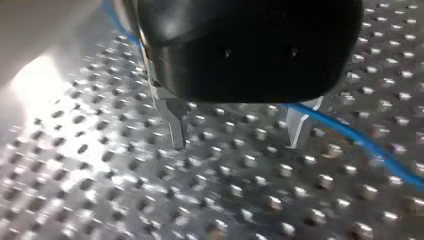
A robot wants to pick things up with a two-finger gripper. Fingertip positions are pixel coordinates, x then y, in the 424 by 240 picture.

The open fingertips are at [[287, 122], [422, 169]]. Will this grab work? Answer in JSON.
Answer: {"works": true}

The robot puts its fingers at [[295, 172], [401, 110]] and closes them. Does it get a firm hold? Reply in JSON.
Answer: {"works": false, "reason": "slips"}

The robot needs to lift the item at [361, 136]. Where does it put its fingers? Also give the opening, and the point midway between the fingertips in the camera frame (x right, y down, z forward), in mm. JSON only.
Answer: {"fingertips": [[305, 116], [406, 161]], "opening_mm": 54, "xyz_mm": [72, 4, 162]}

